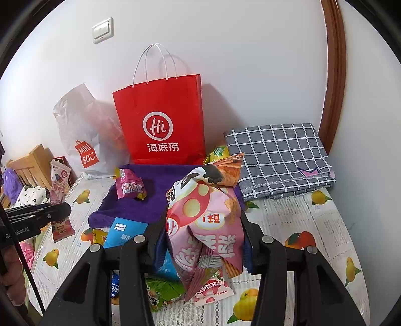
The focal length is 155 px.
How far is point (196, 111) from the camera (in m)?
0.357
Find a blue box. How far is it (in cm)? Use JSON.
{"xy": [125, 232], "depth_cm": 24.5}
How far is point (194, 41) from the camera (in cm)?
33.3
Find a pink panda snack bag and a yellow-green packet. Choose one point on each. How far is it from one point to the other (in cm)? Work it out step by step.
Pink panda snack bag: pixel (208, 221), depth ≈ 7.8 cm
Yellow-green packet: pixel (218, 153), depth ≈ 44.9 cm
Gap in the image plane ≈ 8.7 cm
Depth gap = 44.9 - 7.8 = 37.1 cm
Straight-line distance = √(gap in the image plane² + depth gap²) = √(8.7² + 37.1²) = 38.1 cm
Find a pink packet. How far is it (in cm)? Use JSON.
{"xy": [129, 184], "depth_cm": 34.6}
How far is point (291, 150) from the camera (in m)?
0.429
